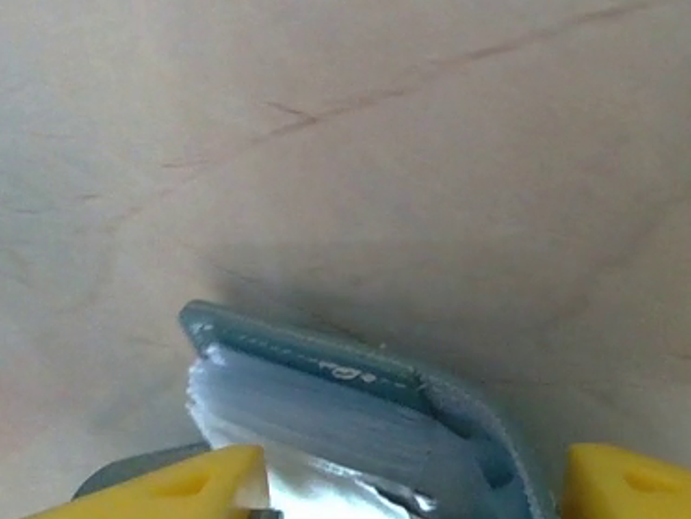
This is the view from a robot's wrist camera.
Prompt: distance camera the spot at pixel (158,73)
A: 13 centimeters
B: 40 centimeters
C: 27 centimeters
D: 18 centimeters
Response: A

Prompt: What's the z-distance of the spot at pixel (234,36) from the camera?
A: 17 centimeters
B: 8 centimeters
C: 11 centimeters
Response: C

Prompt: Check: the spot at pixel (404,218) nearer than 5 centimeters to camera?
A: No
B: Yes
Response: A

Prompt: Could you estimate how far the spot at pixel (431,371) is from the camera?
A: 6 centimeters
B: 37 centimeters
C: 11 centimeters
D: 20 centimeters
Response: C

